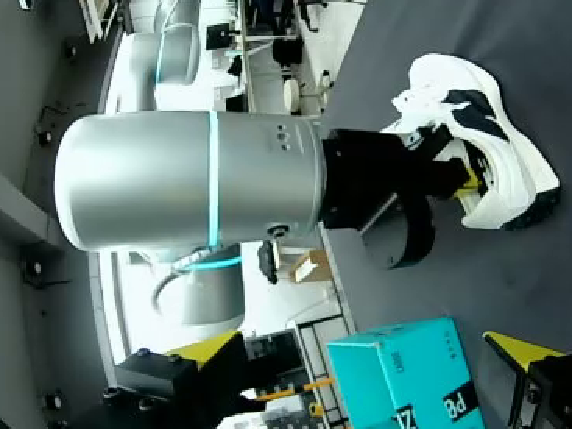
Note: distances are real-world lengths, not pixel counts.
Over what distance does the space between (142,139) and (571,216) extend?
1.324 feet

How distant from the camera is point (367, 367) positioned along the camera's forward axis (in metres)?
0.837

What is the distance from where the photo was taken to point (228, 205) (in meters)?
0.207

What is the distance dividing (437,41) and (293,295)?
3.162 m

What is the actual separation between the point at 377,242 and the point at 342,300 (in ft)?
10.669

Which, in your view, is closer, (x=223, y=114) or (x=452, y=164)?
(x=223, y=114)

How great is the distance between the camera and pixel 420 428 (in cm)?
43.2

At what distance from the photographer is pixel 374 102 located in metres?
0.673

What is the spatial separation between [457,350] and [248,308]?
2948mm

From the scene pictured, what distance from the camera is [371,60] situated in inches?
25.61

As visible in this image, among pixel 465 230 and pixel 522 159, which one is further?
pixel 465 230

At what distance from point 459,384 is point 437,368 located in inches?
2.25

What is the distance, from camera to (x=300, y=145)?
218 mm

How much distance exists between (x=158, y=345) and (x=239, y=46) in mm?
3678

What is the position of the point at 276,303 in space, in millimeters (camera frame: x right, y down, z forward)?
(-118, 909, 3324)

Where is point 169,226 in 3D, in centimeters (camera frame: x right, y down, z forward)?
(-7.7, 0.8, 20.5)

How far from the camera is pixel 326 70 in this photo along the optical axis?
2.997 metres

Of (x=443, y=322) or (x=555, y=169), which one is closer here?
(x=555, y=169)

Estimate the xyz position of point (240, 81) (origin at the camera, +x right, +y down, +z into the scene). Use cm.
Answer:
(-62.7, -163.6, 389.3)

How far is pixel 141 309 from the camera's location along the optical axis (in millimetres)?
3160

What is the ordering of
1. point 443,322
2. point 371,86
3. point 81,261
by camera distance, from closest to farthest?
point 443,322
point 371,86
point 81,261

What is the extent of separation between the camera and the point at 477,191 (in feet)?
1.088

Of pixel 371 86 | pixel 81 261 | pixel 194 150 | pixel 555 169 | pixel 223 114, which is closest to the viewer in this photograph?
pixel 194 150
